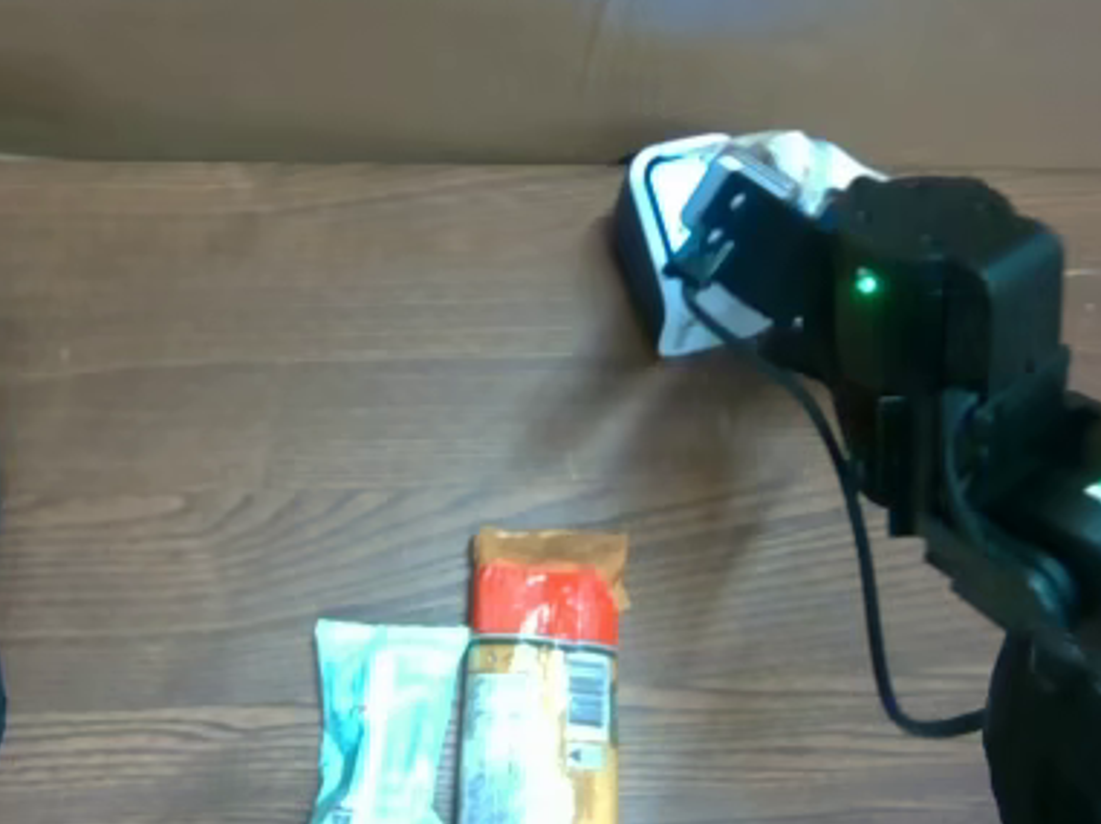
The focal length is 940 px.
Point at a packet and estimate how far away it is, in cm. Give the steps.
Location: (541, 732)
Endpoints: (465, 692), (613, 698)
Size in pixels = sqrt((613 - 465)^2 + (698 - 692)^2) = 148 px
Actual size: about 8.1 cm
Distance = focal length * actual size / size in pixels = 940 * 8.1 / 148 = 51.4 cm
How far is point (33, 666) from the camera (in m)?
0.517
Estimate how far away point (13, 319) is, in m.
0.615
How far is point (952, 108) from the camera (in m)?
0.693
